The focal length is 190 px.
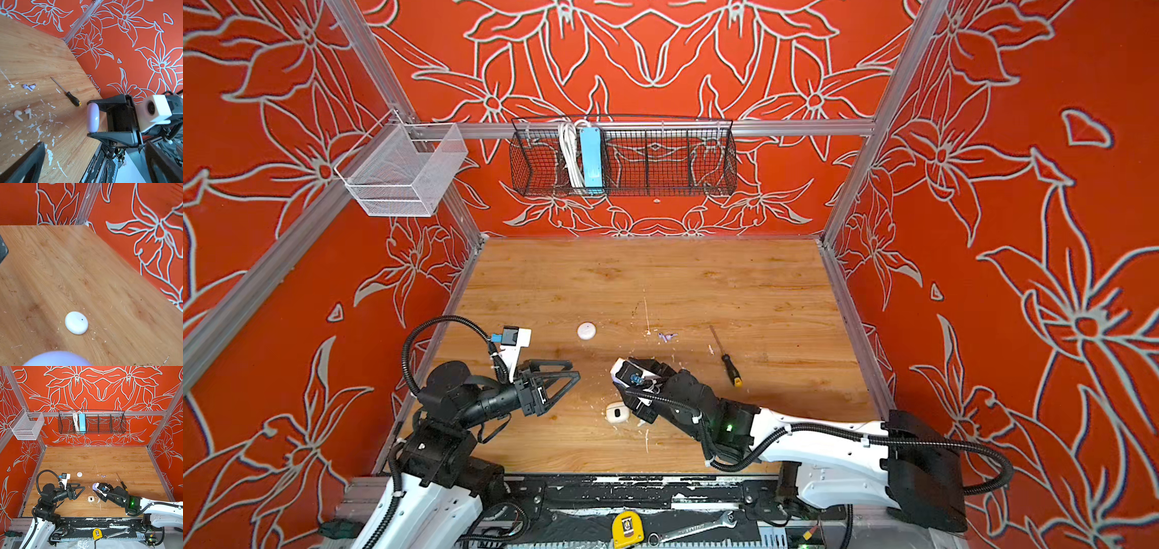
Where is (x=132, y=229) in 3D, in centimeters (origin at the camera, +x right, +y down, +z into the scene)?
(13.7, -14.6, 74.5)

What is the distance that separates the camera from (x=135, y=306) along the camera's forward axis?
54.8 cm

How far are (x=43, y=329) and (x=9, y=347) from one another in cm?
7.5

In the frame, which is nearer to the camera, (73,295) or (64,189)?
(73,295)

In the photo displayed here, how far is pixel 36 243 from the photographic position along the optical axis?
22.99 inches

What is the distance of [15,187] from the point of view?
61.3 centimetres

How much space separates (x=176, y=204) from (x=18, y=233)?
0.48 m

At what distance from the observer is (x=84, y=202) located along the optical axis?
843 mm

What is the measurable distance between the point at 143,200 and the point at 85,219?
0.858 feet

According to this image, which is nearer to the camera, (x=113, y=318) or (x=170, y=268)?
(x=113, y=318)

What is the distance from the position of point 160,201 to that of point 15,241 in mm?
463

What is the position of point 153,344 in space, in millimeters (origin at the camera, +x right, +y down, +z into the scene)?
(137, 152, 458)

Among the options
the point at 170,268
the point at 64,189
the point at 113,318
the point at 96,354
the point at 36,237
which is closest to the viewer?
the point at 96,354

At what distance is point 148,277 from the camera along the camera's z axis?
2.362 ft

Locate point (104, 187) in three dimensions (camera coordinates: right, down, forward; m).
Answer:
(0.040, -0.313, 0.806)

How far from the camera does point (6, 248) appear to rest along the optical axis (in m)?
0.14

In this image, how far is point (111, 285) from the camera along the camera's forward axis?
0.58 m

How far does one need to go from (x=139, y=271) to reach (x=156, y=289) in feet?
0.32

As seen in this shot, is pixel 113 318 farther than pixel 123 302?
No

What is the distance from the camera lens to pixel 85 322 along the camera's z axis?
392 mm

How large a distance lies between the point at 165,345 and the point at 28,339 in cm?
32.1

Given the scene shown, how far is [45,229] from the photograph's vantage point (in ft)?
2.22

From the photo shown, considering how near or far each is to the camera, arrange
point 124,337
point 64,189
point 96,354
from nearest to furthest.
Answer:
point 96,354
point 124,337
point 64,189
